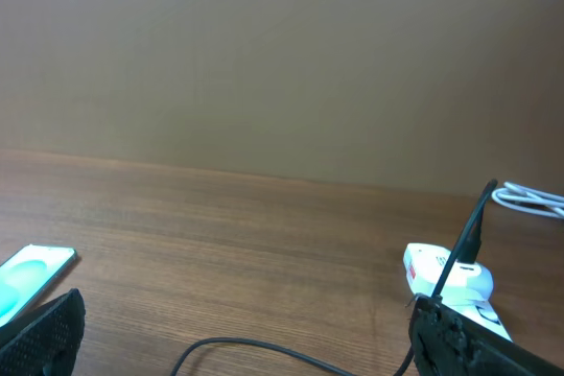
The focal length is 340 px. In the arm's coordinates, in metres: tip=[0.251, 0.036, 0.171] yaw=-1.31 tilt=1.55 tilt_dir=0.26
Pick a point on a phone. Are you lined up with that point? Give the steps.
Phone: at (6, 292)
Where the gripper would land if it went straight down: below the image
Error right in the image ~ -0.236 m
Error up in the image ~ 0.184 m
Image right, in the arm's axes = (cos(yaw), sin(yaw)) = (cos(-1.31), sin(-1.31)) = (0.258, -0.966)
Image up, in the arm's axes = (-sin(yaw), cos(yaw)) = (0.966, 0.258)
Move = error right * image right + error up * image up = -0.236 * (0.258, -0.966) + 0.184 * (0.966, 0.258) = (0.117, 0.275) m
Target = tip + move = (0.251, 0.036) + (0.117, 0.275) = (0.368, 0.311) m
Length of the move = sqrt(0.117**2 + 0.275**2) = 0.299 m
Lined up (within 0.02 m)? 0.299 >= 0.02, so no
